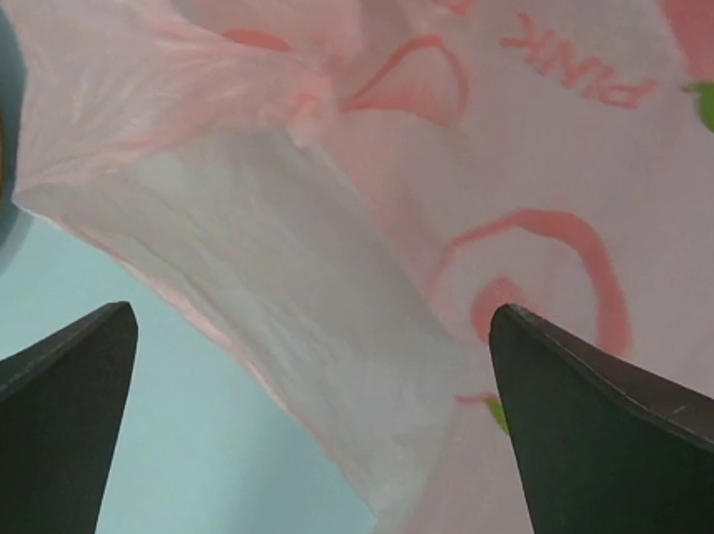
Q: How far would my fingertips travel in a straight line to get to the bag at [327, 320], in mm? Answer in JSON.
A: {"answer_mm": 151}
